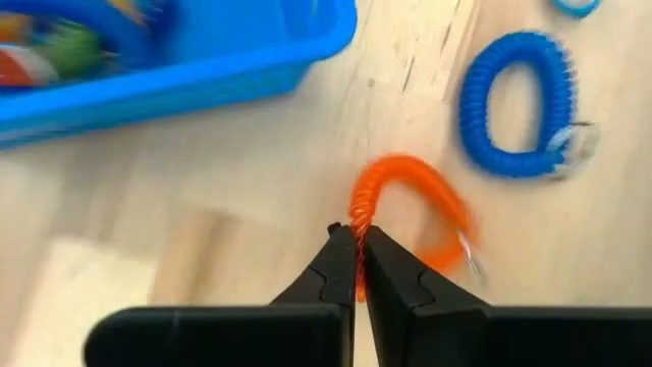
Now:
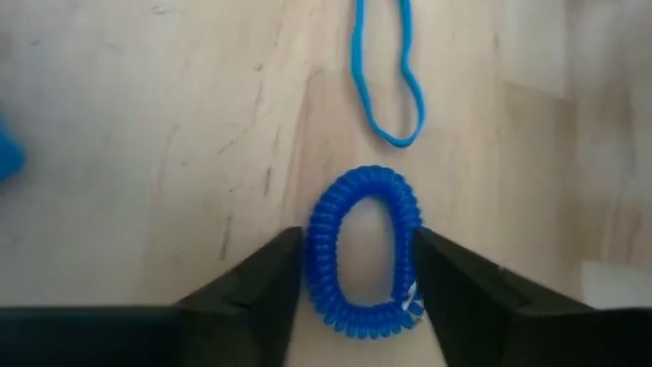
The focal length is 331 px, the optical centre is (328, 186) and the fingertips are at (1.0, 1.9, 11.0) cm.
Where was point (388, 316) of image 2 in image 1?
[532, 160]
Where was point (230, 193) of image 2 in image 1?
[415, 41]
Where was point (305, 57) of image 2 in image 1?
out of view
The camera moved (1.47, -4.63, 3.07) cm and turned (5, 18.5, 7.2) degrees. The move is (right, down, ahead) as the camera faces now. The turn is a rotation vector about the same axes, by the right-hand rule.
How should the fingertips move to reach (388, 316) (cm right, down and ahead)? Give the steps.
In image 1: (532, 160)
Lens distortion: small
Without the rotation = (532, 160) rotated by (-5, -18.5, -7.2) degrees = (402, 175)
Disparity in y = 175 - 316 = -141 px
Pixels from centre = 175 - 186 = -11 px
Depth = (focal length * move down - pixels from centre * move ahead) / disparity = (331 * (-4.63) - (-11) * 3.07) / (-141) = (-1532.53 - (-33.77)) / (-141) = -1498.76 / (-141) = 10.6 cm
Right of the camera = (x - centre x) * depth / focal length = (388 - 328) * 10.6 / 331 = 1.9 cm
Down from the camera = (y - centre y) * depth / focal length = (316 - 186) * 10.6 / 331 = 4.2 cm
From the fingertips = (right, down, depth) - fingertips = (1.9, 4.2, 10.6) - (1.0, 1.9, 11.0) = (0.9, 2.3, -0.4) cm
Would closing now pinch that exact spot? no
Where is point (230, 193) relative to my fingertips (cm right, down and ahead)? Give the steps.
In image 1: (415, 41)
Lens distortion: small
Without the rotation = (415, 41) rotated by (-5, -18.5, -7.2) degrees = (289, 75)
Disparity in y = 75 - 193 = -118 px
Pixels from centre = 75 - 186 = -111 px
Depth = (focal length * move down - pixels from centre * move ahead) / disparity = (331 * (-4.63) - (-111) * 3.07) / (-118) = (-1532.53 - (-340.77)) / (-118) = -1191.76 / (-118) = 10.1 cm
Right of the camera = (x - centre x) * depth / focal length = (230 - 328) * 10.1 / 331 = -3.0 cm
Down from the camera = (y - centre y) * depth / focal length = (193 - 186) * 10.1 / 331 = 0.2 cm
From the fingertips = (right, down, depth) - fingertips = (-3.0, 0.2, 10.1) - (1.0, 1.9, 11.0) = (-4.0, -1.7, -0.9) cm
Would closing now pinch that exact spot? no
